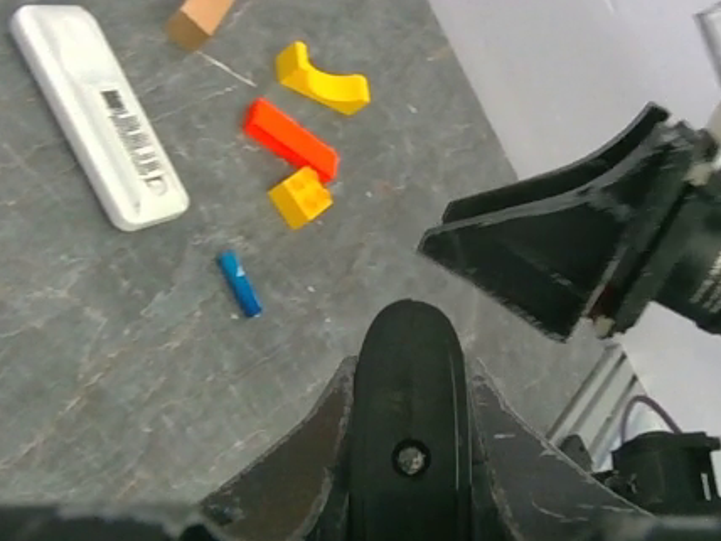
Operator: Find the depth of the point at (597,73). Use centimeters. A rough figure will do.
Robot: 77 centimeters
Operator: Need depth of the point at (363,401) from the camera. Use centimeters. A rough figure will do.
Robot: 10 centimeters
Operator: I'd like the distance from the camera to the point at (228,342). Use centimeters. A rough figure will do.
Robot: 44 centimeters
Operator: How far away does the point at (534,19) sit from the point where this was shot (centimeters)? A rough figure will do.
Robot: 79 centimeters
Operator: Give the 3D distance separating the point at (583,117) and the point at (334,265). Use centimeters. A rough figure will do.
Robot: 41 centimeters
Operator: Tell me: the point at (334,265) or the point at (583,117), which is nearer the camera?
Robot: The point at (334,265)
